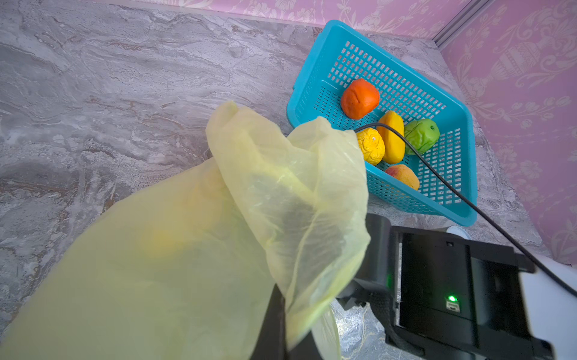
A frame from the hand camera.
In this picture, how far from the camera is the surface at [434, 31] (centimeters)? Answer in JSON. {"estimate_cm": 69.7}
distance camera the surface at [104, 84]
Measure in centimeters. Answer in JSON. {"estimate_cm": 32.5}
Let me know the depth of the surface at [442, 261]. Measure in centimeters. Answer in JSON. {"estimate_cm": 15.2}
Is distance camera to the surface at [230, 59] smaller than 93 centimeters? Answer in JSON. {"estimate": true}
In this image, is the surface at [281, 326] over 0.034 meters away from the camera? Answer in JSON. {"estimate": true}
